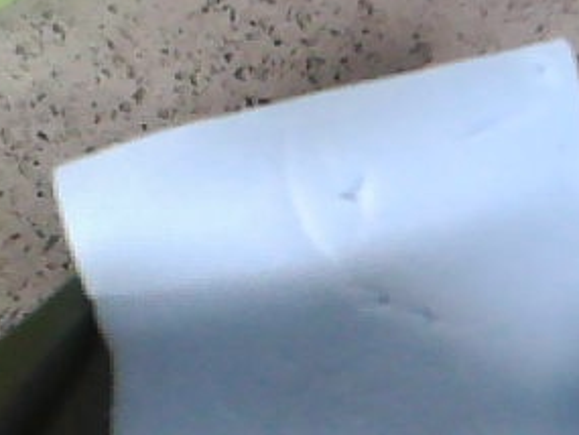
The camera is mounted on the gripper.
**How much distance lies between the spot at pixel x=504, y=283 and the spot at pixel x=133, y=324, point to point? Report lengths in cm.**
Around 3.9cm, point to point.

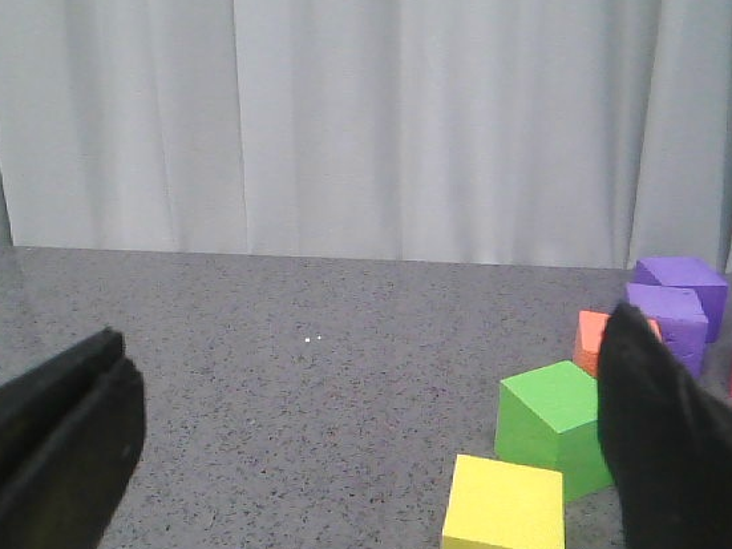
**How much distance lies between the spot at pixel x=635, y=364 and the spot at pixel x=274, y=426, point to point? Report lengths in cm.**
Around 44.3cm, point to point.

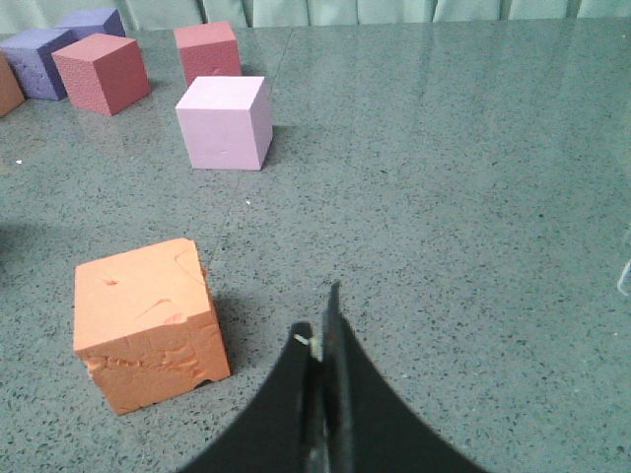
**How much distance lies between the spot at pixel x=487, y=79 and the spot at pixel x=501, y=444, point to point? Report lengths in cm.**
Around 41.2cm, point to point.

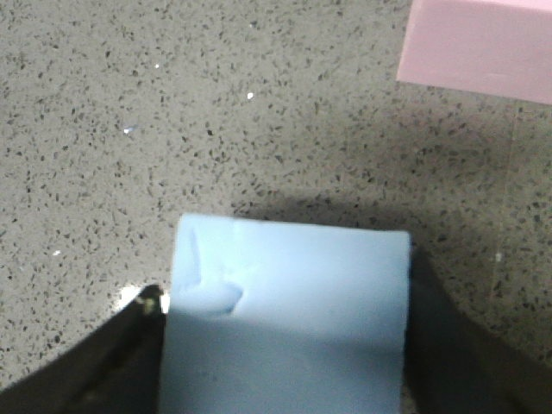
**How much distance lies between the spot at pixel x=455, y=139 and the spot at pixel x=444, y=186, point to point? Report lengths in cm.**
Around 1.9cm, point to point.

